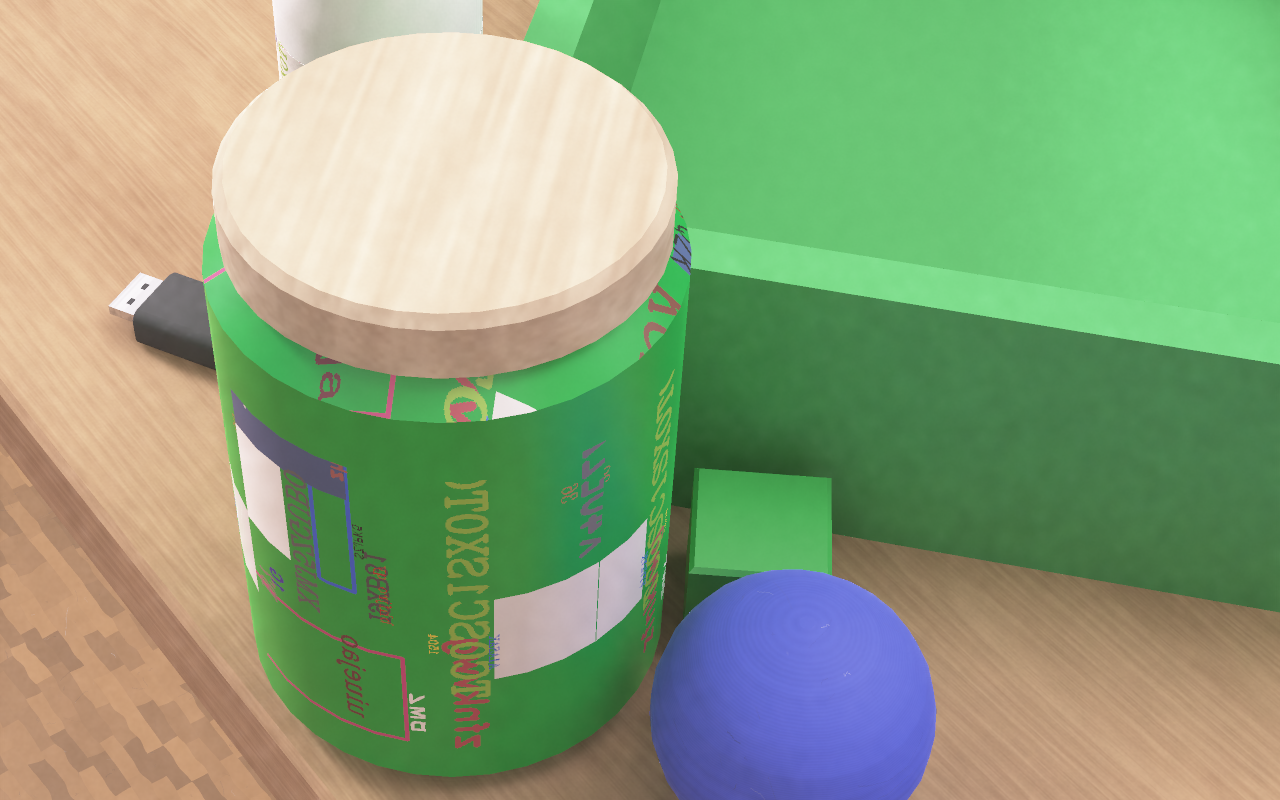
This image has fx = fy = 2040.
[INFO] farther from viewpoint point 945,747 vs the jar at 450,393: point 945,747
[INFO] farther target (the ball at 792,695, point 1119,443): point 1119,443
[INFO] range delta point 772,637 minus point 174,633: -78 mm
